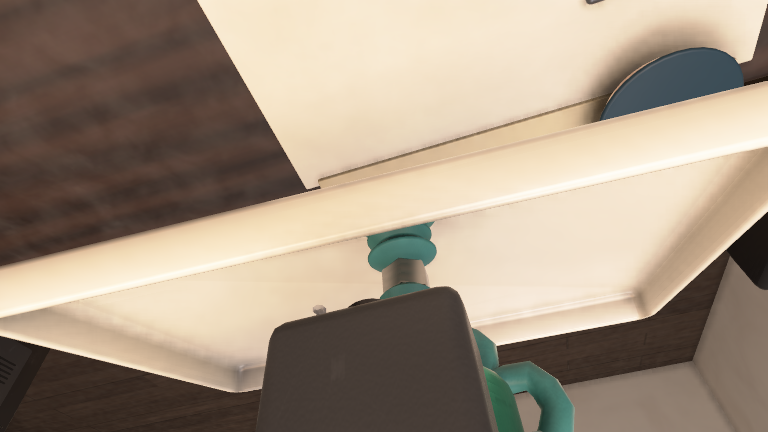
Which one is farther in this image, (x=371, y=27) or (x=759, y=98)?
(x=371, y=27)

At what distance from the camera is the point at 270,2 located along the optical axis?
38.5 cm

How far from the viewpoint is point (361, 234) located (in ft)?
0.362

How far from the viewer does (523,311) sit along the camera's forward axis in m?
0.241

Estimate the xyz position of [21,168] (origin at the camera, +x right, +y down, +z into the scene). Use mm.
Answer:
(-407, -53, 489)

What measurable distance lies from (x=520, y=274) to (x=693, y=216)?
6.8 cm

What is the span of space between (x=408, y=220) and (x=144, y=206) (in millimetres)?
523

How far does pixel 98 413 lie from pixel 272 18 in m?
3.032

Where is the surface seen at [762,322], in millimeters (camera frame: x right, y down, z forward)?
(1571, 442, 1808)

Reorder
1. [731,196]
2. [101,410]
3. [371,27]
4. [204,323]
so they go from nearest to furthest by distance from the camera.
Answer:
[731,196], [204,323], [371,27], [101,410]

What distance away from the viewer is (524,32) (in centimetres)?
41.6

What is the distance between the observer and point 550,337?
2.291 metres

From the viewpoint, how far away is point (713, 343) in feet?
7.416

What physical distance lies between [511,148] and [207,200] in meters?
0.492

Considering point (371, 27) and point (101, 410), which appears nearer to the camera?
point (371, 27)

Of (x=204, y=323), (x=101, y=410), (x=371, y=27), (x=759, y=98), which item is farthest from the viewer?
(x=101, y=410)

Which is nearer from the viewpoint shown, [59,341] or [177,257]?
[177,257]

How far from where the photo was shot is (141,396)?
2.476 meters

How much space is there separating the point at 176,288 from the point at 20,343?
84.1 cm

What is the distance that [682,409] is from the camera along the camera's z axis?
2413 millimetres

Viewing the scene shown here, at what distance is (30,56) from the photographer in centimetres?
40.6

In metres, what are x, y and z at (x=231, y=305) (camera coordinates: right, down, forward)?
(-0.063, 0.037, 0.180)

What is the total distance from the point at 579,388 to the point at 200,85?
2859 mm
